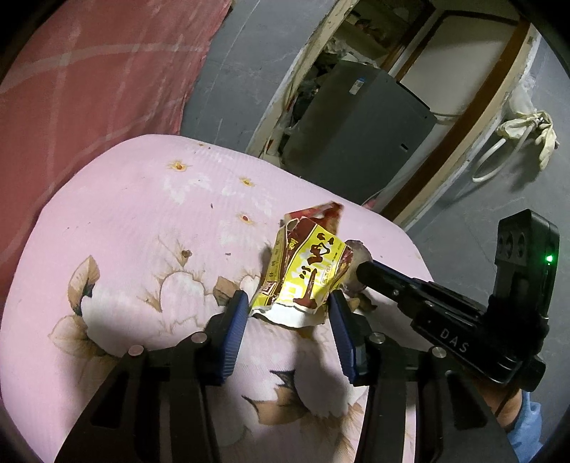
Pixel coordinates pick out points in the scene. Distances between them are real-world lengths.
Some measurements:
The vector from point (416, 280) to point (291, 98) has a length of 0.536 m.
The depth of point (372, 246) is 0.251 m.
The distance between the lens and point (292, 277) is 0.124 m.
Of point (135, 218) and point (416, 280), the one sitting further away is point (416, 280).
The range from the camera to point (291, 98) is 0.490 m.
